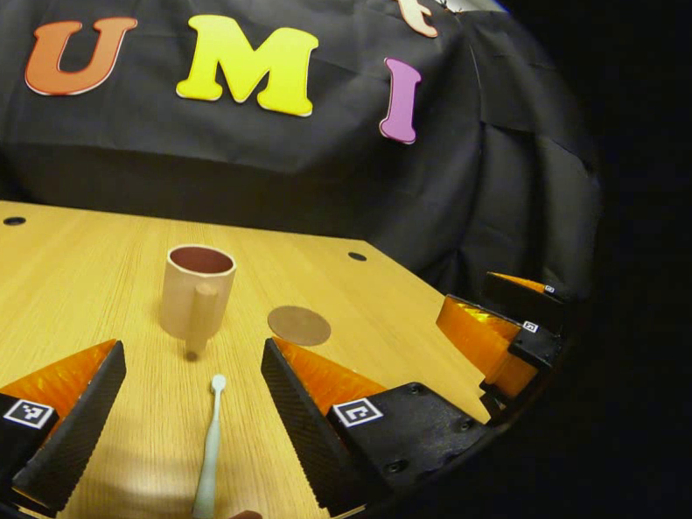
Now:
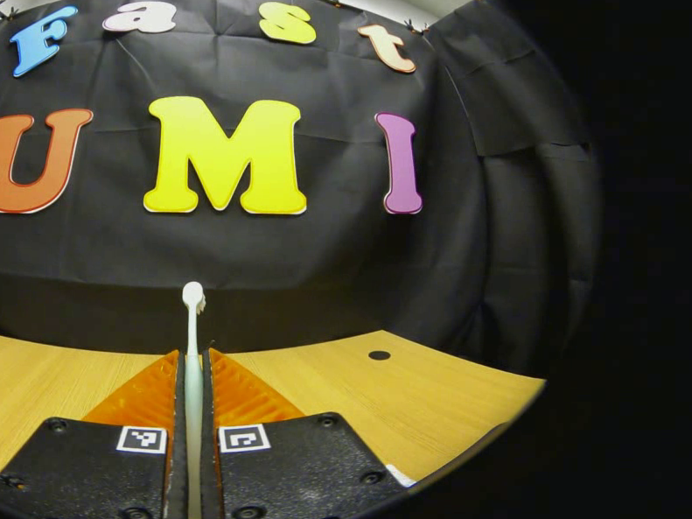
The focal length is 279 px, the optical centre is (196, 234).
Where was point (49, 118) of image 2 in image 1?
[96, 24]
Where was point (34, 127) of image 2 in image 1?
[82, 30]
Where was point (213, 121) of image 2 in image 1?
[242, 36]
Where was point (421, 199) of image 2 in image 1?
[415, 134]
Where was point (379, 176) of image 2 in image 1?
[379, 104]
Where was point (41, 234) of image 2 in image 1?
[83, 110]
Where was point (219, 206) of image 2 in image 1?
[239, 99]
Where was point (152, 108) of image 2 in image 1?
[191, 21]
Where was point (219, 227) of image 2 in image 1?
[237, 115]
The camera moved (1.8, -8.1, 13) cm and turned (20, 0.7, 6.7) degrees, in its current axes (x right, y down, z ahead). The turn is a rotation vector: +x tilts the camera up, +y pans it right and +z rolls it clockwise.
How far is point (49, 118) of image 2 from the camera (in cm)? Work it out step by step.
Same point in image 1: (96, 24)
Lens distortion: too large to triangulate
Estimated depth ≈ 53.8 cm
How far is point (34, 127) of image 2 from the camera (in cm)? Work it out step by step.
Same point in image 1: (82, 30)
Lens distortion: too large to triangulate
Estimated depth ≈ 53.3 cm
